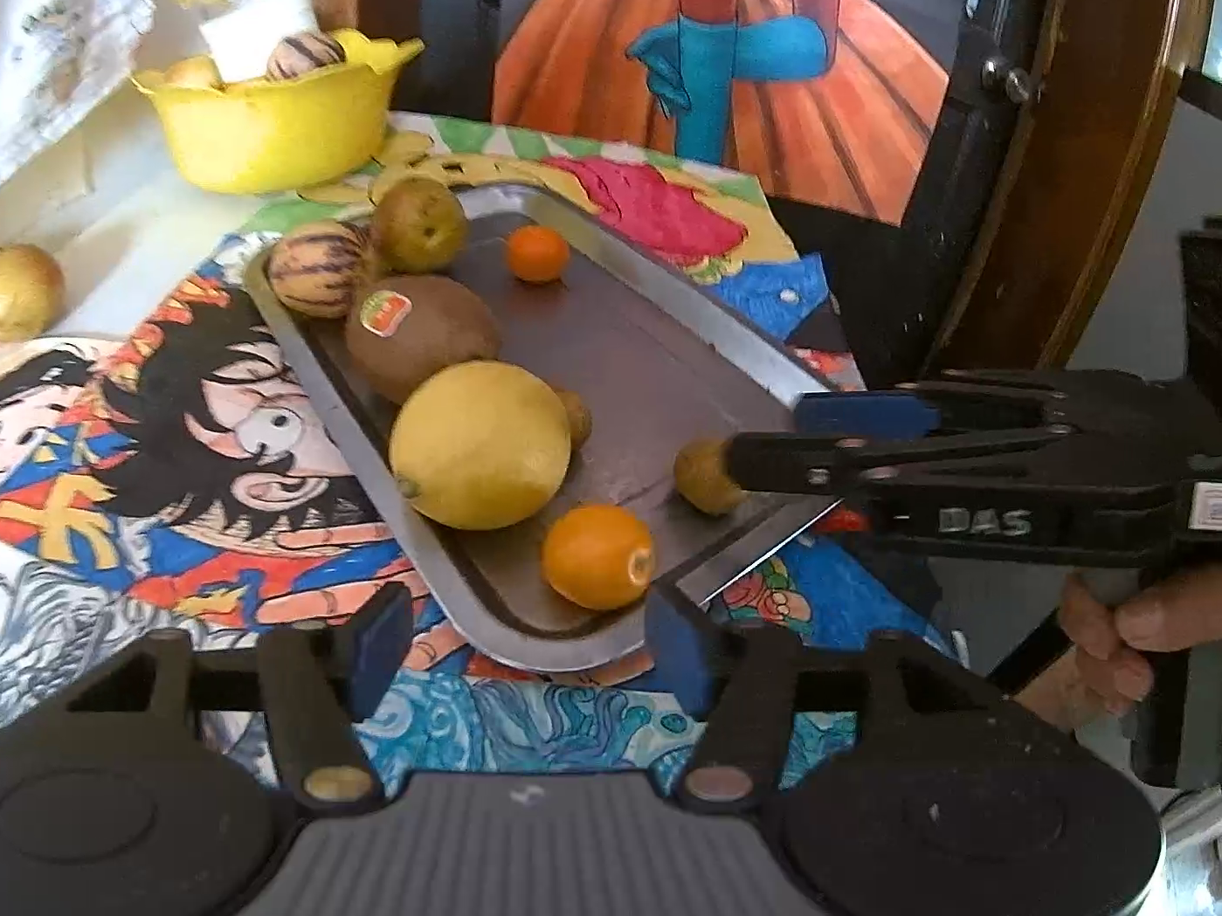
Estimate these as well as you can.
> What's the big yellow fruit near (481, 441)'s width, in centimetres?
5.7 centimetres
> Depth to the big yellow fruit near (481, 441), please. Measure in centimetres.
19.2 centimetres
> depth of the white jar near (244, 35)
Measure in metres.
0.337 metres
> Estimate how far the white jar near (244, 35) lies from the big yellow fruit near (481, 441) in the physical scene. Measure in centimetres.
35.1 centimetres
